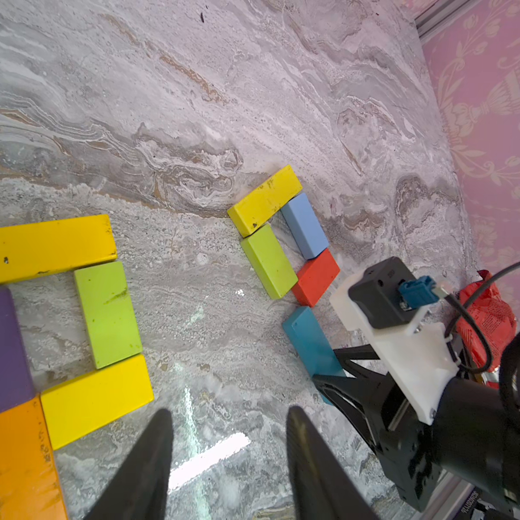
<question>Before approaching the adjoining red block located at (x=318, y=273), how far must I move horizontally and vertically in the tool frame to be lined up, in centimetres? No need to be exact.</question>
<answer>Shift 9 cm right and 6 cm down.</answer>
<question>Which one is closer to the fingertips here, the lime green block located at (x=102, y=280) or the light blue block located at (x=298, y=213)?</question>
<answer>The lime green block is nearer.</answer>
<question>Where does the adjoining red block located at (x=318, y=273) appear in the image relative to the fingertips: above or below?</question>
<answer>The adjoining red block located at (x=318, y=273) appears above the fingertips in the image.</answer>
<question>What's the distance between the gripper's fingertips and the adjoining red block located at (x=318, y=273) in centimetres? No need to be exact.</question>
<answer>The gap is 22 cm.</answer>
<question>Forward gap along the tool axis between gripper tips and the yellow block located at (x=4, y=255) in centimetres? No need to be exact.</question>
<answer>That'd be 9 cm.</answer>
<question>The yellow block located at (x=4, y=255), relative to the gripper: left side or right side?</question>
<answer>Left!</answer>
